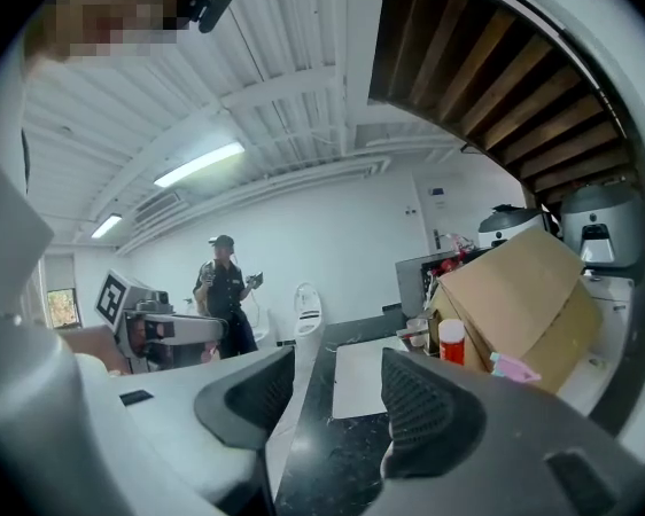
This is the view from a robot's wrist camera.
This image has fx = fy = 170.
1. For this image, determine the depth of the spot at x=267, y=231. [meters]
2.797 meters, roughly.
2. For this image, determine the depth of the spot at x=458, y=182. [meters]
2.557 meters, roughly.
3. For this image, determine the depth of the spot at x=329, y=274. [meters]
2.703 meters, roughly.
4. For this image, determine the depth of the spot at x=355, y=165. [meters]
2.285 meters, roughly.
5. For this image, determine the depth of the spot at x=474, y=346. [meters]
0.306 meters, roughly.
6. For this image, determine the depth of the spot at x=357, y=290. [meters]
2.669 meters, roughly.
